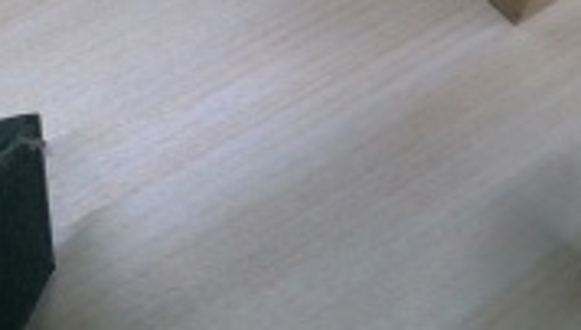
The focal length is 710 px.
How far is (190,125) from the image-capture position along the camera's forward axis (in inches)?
4.43

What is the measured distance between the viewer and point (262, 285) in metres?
0.102

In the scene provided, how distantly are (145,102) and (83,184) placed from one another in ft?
0.055

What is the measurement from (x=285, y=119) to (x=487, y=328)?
43mm

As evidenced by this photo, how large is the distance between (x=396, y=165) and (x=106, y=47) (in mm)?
52

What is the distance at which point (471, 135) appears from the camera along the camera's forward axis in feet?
0.372

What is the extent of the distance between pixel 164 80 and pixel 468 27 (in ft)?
0.173

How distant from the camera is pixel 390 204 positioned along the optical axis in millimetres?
108

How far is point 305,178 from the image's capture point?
0.109m

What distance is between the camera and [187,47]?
4.69 inches

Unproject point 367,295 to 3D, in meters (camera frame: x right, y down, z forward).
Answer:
(0.011, 0.018, 0.102)

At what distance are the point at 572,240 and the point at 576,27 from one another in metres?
0.039

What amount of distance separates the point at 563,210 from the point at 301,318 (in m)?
0.043

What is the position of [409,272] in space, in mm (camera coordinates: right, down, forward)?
(17, 15, 104)

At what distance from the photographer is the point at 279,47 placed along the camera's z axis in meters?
0.120

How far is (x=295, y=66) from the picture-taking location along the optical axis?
0.387ft

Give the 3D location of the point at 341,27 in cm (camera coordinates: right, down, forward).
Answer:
(0.9, -2.4, 12.1)

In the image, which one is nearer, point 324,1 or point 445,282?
point 445,282

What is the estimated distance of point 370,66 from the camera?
11.8 centimetres
